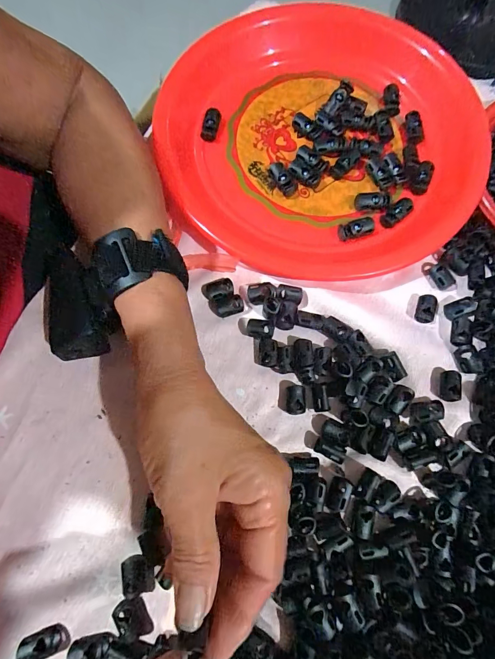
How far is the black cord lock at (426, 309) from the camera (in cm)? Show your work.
Endpoints: (426, 294), (426, 324)
Physical size ~ 2.2 cm
Size in the image = 324 - 294 = 30 px
Focal length ~ 350 px
Distance = focal length * physical size / size in the image = 350 * 2.2 / 30 = 25.7 cm
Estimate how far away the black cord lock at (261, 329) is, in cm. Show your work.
Endpoints: (246, 328), (273, 328)
Physical size ~ 2.0 cm
Size in the image = 273 - 246 = 27 px
Distance = focal length * physical size / size in the image = 350 * 2.0 / 27 = 25.9 cm
